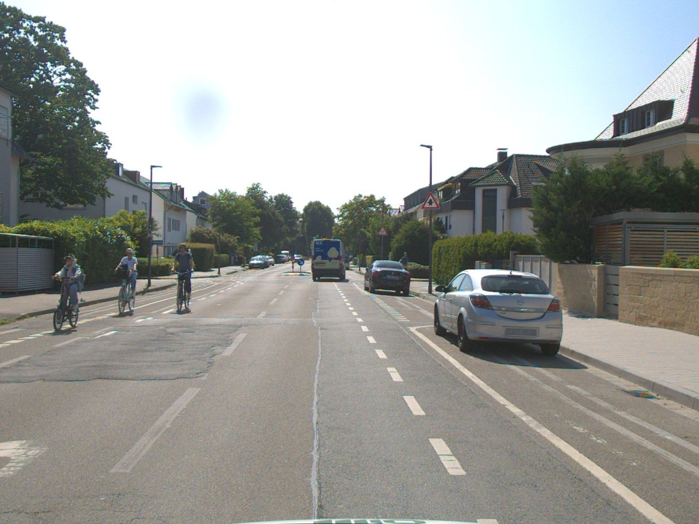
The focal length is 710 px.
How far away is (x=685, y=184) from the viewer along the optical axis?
69.9ft

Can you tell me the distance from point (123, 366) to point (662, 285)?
11.7 meters

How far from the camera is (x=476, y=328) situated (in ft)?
38.8

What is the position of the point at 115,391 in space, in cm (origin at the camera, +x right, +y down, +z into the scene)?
(-262, 138, 783)

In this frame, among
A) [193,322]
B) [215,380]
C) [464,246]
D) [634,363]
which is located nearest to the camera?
[215,380]

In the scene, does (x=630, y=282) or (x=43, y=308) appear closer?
(x=630, y=282)

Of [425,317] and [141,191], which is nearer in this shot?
[425,317]

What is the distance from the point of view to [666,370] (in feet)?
32.4

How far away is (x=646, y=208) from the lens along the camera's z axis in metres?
19.5

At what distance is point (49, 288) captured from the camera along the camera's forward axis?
2834 centimetres

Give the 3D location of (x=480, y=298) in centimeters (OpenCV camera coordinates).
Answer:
(221, 57, 1193)

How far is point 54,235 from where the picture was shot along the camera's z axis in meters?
28.2

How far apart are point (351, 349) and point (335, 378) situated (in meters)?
2.69

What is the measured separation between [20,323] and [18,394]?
30.3ft

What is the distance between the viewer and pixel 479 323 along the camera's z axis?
1179 centimetres

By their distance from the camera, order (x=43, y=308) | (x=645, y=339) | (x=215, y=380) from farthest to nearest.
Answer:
(x=43, y=308)
(x=645, y=339)
(x=215, y=380)

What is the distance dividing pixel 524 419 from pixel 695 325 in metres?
8.88

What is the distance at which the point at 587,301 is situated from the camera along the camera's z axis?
1976 cm

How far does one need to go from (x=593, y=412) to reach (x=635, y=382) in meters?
2.50

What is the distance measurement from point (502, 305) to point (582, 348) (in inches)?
64.3

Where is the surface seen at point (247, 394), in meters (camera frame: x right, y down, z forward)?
(-1.11, 1.39, 7.70)

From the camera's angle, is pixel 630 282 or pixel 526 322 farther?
pixel 630 282

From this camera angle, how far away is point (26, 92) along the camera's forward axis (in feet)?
122
